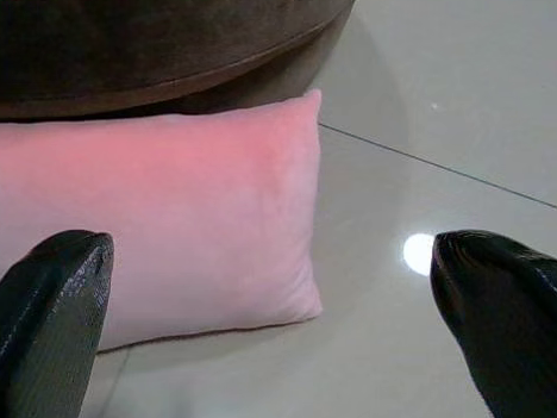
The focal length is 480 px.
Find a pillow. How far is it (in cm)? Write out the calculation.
Position in the image: (204, 199)
Edges: (111, 120), (124, 344)
Apparent size = √((124 − 111)² + (344 − 120)²) = 224 px
Actual size ≈ 22.8 cm
Depth = focal length × actual size ÷ apparent size = 480 × 22.8 ÷ 224 = 48.9 cm
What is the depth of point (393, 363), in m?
0.571
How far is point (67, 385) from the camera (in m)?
0.079
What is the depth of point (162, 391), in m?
0.532
